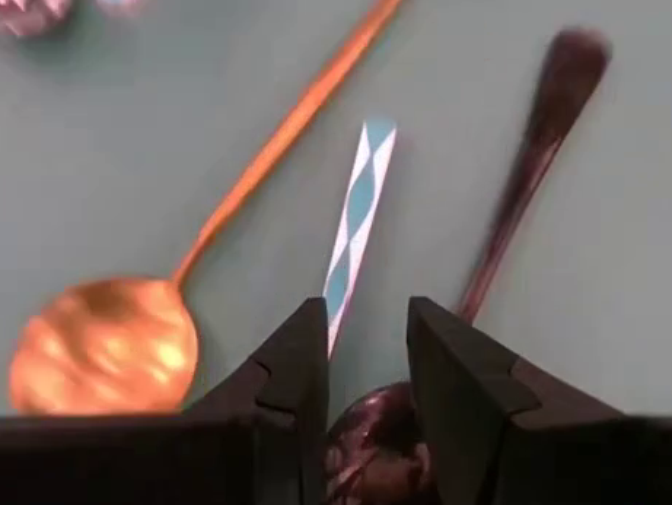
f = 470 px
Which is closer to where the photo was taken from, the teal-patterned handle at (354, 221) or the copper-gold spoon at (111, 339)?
copper-gold spoon
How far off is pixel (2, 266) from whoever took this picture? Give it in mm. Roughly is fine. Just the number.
152
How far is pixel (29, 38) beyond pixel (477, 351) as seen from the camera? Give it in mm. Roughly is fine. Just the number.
83
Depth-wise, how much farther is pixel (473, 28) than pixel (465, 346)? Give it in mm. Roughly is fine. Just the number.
91
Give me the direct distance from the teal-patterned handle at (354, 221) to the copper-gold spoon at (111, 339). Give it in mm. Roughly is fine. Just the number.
81
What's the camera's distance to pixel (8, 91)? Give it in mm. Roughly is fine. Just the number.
160
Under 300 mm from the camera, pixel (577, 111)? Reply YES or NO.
YES.
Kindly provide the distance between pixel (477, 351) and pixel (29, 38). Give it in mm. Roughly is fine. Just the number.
181
